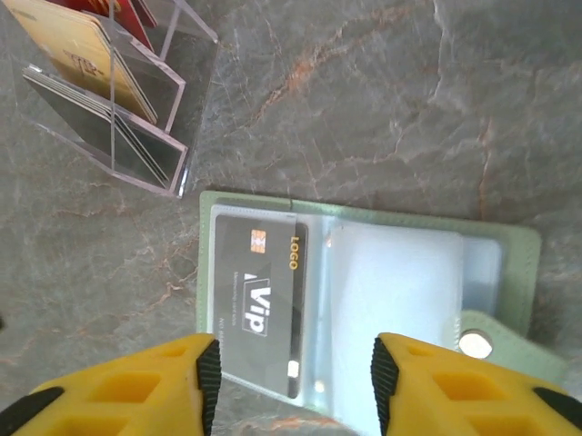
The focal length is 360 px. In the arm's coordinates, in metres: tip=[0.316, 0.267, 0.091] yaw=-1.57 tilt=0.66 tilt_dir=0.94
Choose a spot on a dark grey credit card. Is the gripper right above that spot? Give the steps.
Dark grey credit card: pixel (259, 291)
Spot straight below the gripper: (373, 292)
Error right in the image ≈ -0.059 m
Error up in the image ≈ -0.009 m
Image right, in the arm's axes = (cos(yaw), sin(yaw)) = (cos(-1.57), sin(-1.57)) = (0.001, -1.000)
Image up, in the arm's axes = (-sin(yaw), cos(yaw)) = (1.000, 0.001)
Move = error right × image right + error up × image up = -0.059 × (0.001, -1.000) + (-0.009) × (1.000, 0.001) = (-0.009, 0.059) m
Target = tip + move = (0.316, 0.267) + (-0.009, 0.059) = (0.307, 0.326) m
Length of the move = √((-0.009)² + 0.059²) = 0.060 m
Lined up (within 0.02 m)? 0.060 ≥ 0.02, so no
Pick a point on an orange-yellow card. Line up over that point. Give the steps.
Orange-yellow card: pixel (73, 50)
Spot straight below the gripper: (373, 292)
Error right in the image ≈ -0.142 m
Error up in the image ≈ 0.111 m
Image right, in the arm's axes = (cos(yaw), sin(yaw)) = (cos(-1.57), sin(-1.57)) = (0.001, -1.000)
Image up, in the arm's axes = (-sin(yaw), cos(yaw)) = (1.000, 0.001)
Move = error right × image right + error up × image up = -0.142 × (0.001, -1.000) + 0.111 × (1.000, 0.001) = (0.111, 0.142) m
Target = tip + move = (0.316, 0.267) + (0.111, 0.142) = (0.427, 0.409) m
Length of the move = √(0.111² + 0.142²) = 0.180 m
Lined up already (within 0.02 m)? 0.180 ≥ 0.02, so no
